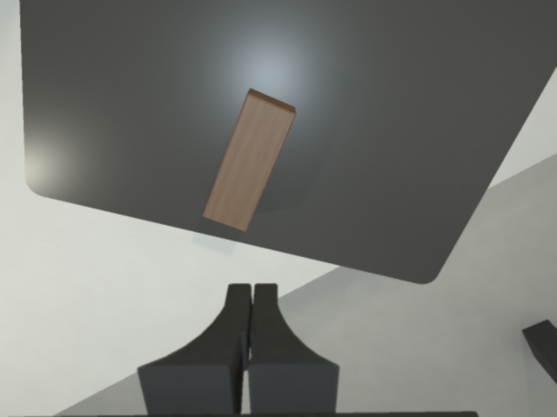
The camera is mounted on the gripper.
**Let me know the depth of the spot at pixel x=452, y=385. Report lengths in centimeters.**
Close to 142.2 centimeters.

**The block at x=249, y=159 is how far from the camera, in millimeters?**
The camera is 314 millimeters from the block at x=249, y=159.

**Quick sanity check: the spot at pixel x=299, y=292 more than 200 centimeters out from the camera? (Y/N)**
N

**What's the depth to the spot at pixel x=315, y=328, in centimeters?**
Roughly 129.2 centimeters.

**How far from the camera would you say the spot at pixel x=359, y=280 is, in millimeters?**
It's about 1199 millimeters away.

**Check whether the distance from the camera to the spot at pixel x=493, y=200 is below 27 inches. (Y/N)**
N

